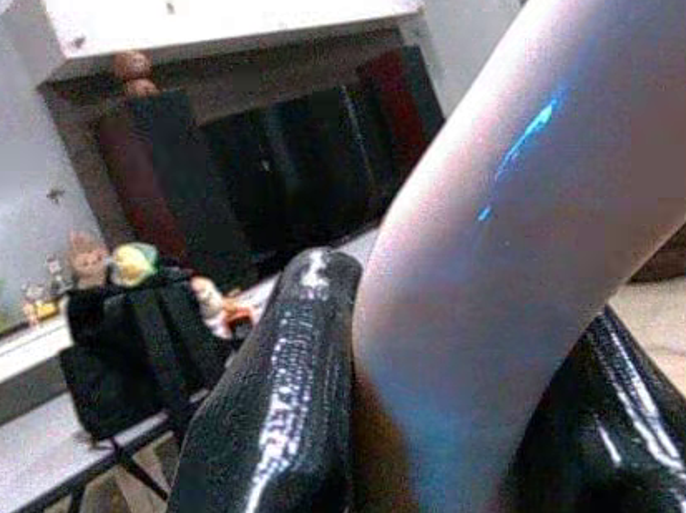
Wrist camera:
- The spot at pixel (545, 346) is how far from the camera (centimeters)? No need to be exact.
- ~6 cm.
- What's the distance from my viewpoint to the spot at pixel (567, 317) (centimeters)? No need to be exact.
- ~6 cm.
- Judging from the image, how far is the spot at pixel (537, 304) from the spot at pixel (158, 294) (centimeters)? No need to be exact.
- ~105 cm.
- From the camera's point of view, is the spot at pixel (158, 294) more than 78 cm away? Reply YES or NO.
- YES.
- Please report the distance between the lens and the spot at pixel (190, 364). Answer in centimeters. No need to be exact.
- ~107 cm.
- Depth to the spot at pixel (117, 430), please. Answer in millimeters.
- ~1076 mm.
